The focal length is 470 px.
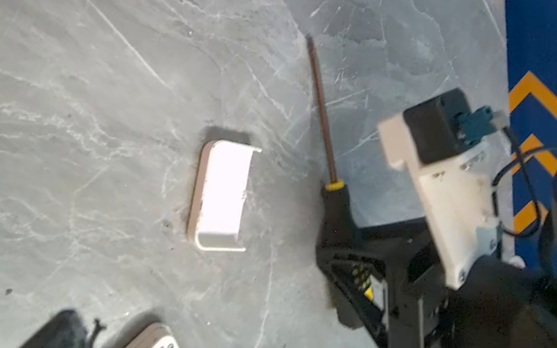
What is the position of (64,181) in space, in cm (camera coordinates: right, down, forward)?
(-9.6, 0.1, 22.1)

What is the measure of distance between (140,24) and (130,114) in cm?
4.3

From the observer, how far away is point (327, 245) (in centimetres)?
34.1

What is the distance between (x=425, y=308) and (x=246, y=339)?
0.113 metres

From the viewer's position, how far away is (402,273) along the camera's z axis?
0.896ft

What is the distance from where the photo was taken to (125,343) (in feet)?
0.837

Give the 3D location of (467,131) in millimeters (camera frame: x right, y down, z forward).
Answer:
(105, -23, 255)

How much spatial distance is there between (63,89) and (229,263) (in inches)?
5.27

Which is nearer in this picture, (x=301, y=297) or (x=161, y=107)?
(x=161, y=107)

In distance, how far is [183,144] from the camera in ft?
0.855

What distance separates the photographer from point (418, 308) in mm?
248

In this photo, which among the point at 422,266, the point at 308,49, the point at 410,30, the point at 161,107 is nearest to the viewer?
the point at 161,107

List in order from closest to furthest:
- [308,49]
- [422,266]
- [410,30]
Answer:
[422,266], [308,49], [410,30]

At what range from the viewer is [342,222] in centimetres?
33.8

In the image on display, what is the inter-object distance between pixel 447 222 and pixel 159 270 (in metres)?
0.154

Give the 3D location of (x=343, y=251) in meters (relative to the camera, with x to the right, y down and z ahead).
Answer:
(0.044, 0.046, 0.328)

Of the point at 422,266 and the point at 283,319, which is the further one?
the point at 283,319

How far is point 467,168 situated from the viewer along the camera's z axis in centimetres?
26.2

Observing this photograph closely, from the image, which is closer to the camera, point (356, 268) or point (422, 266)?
point (422, 266)

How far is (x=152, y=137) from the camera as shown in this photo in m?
0.247

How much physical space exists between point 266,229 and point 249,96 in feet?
0.265

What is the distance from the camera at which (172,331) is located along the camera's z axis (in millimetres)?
272
